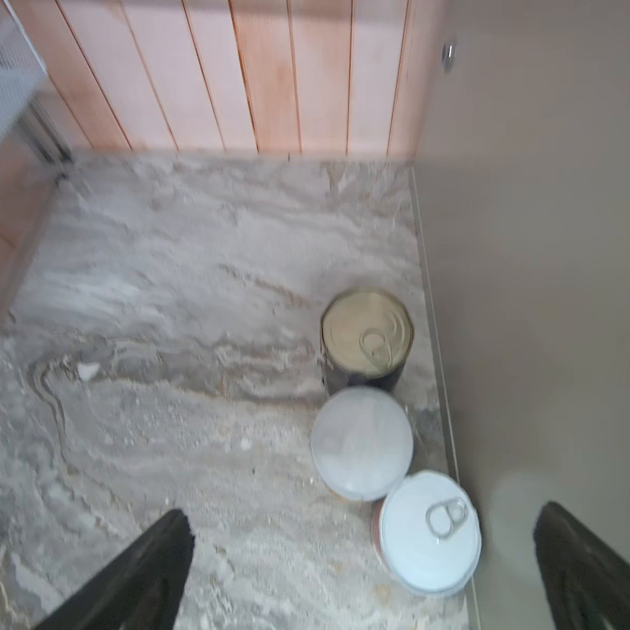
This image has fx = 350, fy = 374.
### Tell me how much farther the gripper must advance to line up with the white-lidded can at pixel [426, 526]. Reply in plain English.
10.9 centimetres from the fingertips.

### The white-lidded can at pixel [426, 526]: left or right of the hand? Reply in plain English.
Going by the photo, right.

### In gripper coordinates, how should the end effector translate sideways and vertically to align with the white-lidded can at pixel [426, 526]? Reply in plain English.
It's 5.0 centimetres right and 15.3 centimetres down in the gripper's frame.

